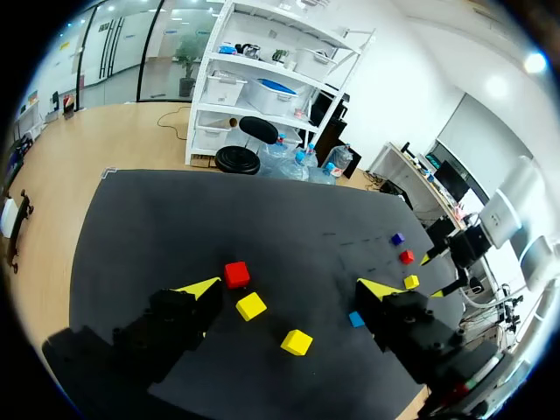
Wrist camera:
Prompt: is the spot at pixel <404, 214> further away than 1500 millimeters from cam
(yes/no)
Response: no

Prompt: Which one is less deep in the scene, the spot at pixel <208, 136> or the spot at pixel <209, 330>?
Response: the spot at pixel <209, 330>

Prompt: Please determine whether the spot at pixel <148, 297> is closer to the camera than the spot at pixel <310, 237>. (yes/no)
Response: yes

Prompt: Estimate depth: the spot at pixel <329, 125>. In mm, please.
Response: 1725 millimeters

Prompt: Would the spot at pixel <302, 250> be more than 100 millimeters from the camera in this shot? (yes/no)
Response: yes

